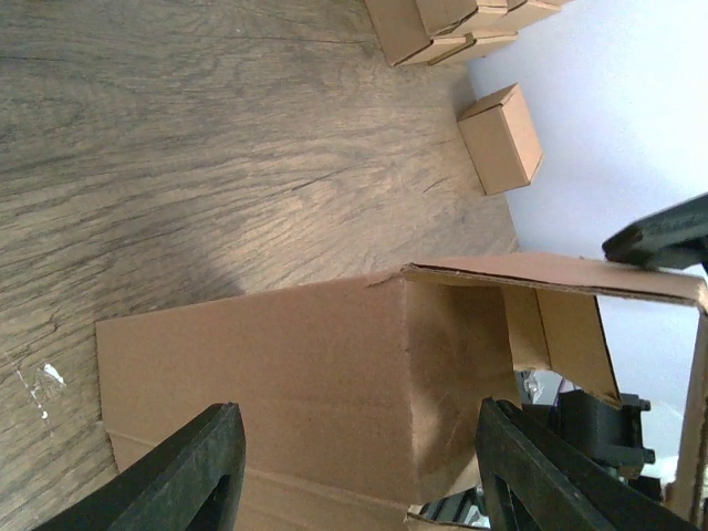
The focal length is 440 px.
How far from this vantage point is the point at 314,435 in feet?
0.351

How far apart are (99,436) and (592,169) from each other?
67.9cm

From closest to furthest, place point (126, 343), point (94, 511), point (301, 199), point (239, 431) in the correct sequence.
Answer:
point (94, 511) → point (239, 431) → point (126, 343) → point (301, 199)

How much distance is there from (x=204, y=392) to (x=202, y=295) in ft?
0.405

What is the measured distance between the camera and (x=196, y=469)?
2.73 inches

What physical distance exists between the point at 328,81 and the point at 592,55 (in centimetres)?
42.3

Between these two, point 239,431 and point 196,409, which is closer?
point 239,431

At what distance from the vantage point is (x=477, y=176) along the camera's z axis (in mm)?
590

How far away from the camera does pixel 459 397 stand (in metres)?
0.102

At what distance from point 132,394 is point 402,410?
13.9cm

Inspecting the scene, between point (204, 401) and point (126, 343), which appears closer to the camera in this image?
point (204, 401)

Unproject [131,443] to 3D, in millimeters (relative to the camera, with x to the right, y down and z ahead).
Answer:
(-99, 76, 187)

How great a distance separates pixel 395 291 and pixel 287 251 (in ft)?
0.740

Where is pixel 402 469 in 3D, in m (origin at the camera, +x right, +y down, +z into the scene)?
(0.009, 0.042, 0.091)

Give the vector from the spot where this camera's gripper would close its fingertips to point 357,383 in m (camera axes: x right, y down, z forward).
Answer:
(-0.001, -0.009, 0.003)

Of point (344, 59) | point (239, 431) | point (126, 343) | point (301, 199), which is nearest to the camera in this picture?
point (239, 431)

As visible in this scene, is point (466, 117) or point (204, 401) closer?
point (204, 401)

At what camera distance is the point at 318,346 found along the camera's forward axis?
0.106 metres

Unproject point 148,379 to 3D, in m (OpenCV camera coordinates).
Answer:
(-0.082, 0.043, 0.169)

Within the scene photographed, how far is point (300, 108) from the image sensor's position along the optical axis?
0.343 metres

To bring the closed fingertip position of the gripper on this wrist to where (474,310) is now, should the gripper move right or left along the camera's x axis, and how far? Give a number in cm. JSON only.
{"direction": "right", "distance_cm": 2.9}

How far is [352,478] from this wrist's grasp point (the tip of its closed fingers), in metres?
0.014

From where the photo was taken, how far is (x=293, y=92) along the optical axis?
34.0 cm

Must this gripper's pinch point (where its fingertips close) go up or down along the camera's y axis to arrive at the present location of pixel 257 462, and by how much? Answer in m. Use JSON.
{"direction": "down", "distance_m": 0.021}

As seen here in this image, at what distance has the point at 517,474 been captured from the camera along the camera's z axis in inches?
2.88

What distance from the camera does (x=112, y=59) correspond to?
0.770ft

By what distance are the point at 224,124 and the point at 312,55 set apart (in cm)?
12.7
